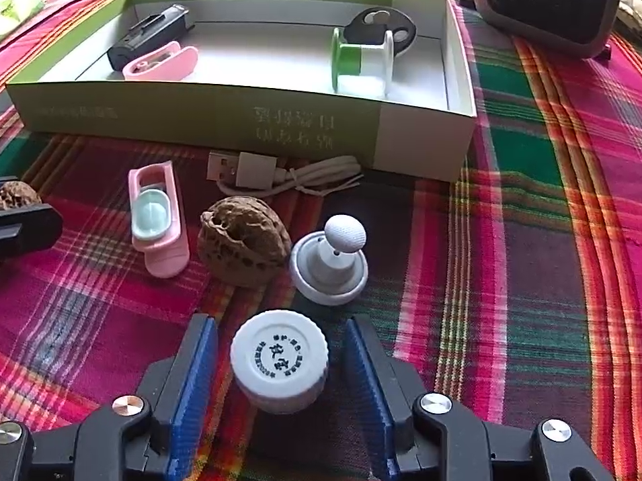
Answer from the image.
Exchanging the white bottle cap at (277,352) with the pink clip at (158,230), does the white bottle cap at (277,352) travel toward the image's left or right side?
Left
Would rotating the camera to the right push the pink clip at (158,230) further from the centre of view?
Yes
